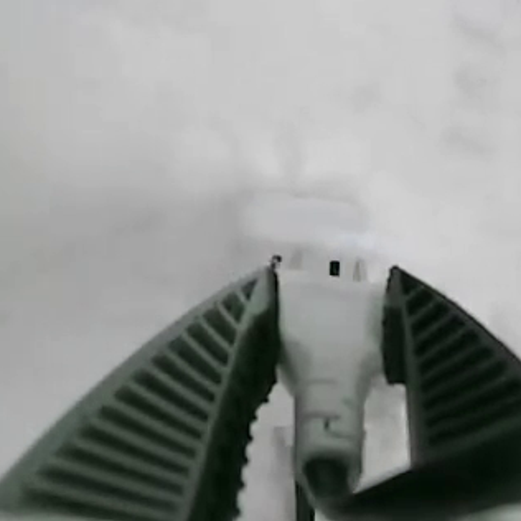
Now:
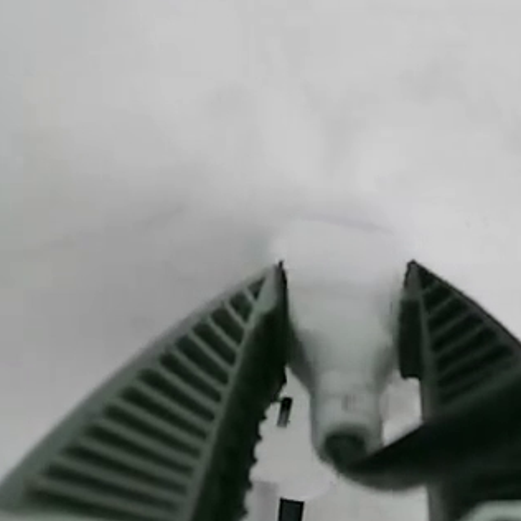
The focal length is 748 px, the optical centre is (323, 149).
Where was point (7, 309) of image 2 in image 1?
[16, 298]
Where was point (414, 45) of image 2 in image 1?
[308, 70]
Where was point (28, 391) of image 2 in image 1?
[35, 370]
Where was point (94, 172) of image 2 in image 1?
[78, 182]
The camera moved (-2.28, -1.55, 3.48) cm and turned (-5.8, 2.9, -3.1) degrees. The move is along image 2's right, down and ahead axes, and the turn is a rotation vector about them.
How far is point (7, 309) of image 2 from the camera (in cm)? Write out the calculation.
Match in image 1: (16, 298)
Lens distortion: small
Without the rotation = (16, 298) rotated by (5.8, -2.9, 3.1) degrees = (-30, 205)
Parallax in y = 205 - 309 = -104 px
Pixels from centre = 205 - 149 = 56 px
Depth = (focal length * move down - pixels from centre * move ahead) / parallax = (748 * (-1.55) - 56 * 3.48) / (-104) = (-1159.4 - 194.88) / (-104) = -1354.28 / (-104) = 13.0 cm
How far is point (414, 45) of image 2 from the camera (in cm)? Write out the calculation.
Match in image 1: (308, 70)
Lens distortion: small
Without the rotation = (308, 70) rotated by (5.8, -2.9, 3.1) degrees = (276, -10)
Parallax in x = 276 - 414 = -138 px
Pixels from centre = 276 - 323 = -47 px
Depth = (focal length * move right - pixels from centre * move ahead) / parallax = (748 * (-2.28) - (-47) * 3.48) / (-138) = (-1705.44 - (-163.56)) / (-138) = -1541.88 / (-138) = 11.2 cm
